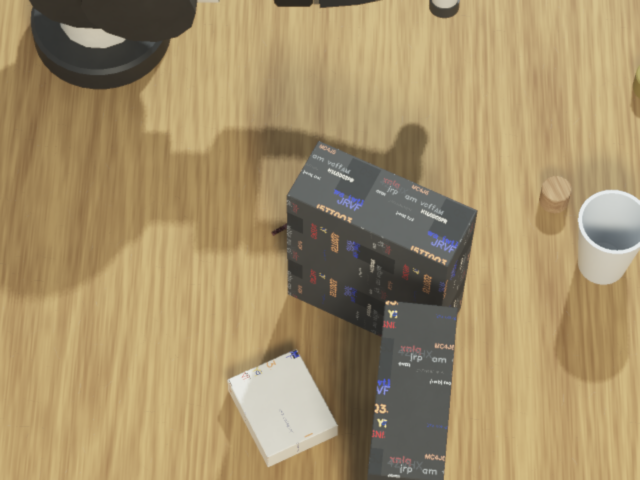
Taking depth into account, the box near 372,240 and the cup near 609,232 are 1.0ft apart.
The cup near 609,232 sits 6.0ft from the camera.
From the cylinder near 555,194 to point 240,382 it is 1.2ft.
